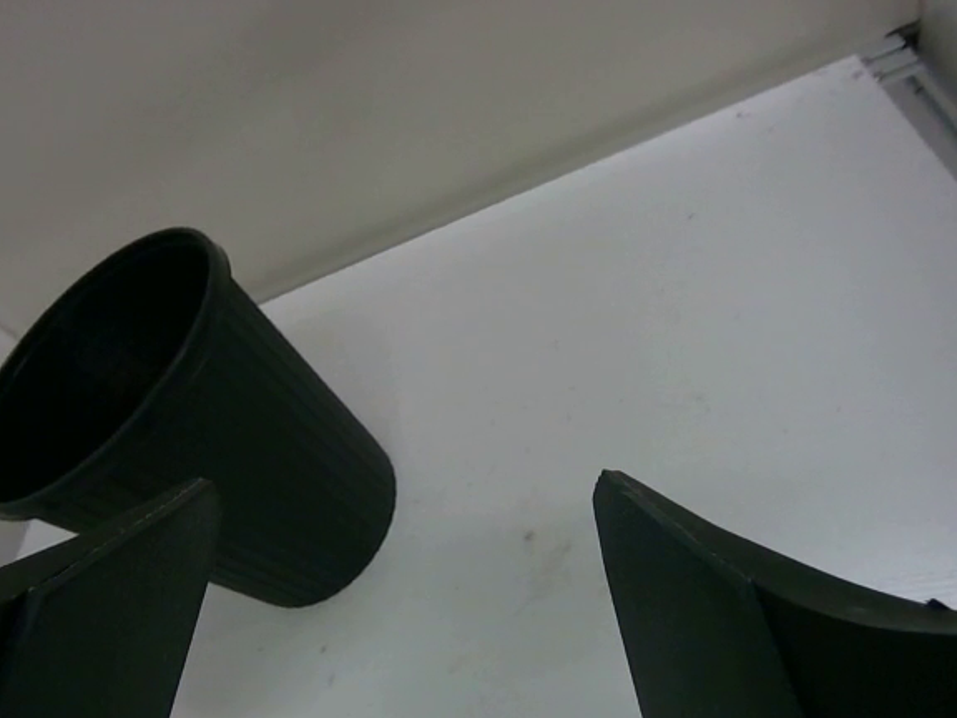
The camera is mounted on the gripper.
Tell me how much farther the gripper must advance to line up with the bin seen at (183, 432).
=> Roughly 160mm
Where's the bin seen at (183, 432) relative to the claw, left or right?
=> Left
